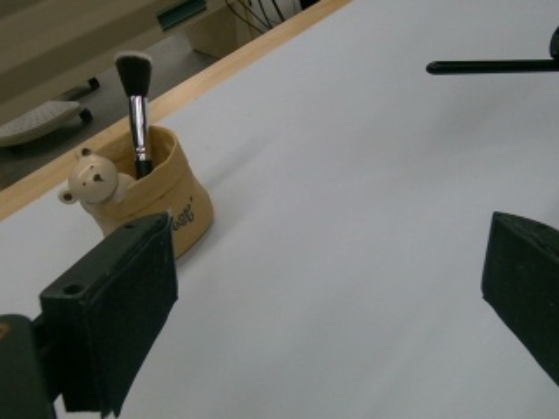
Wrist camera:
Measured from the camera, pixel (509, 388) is 18.6 centimetres away.
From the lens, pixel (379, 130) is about 34.7 centimetres away.
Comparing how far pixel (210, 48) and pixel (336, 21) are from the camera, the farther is pixel (210, 48).
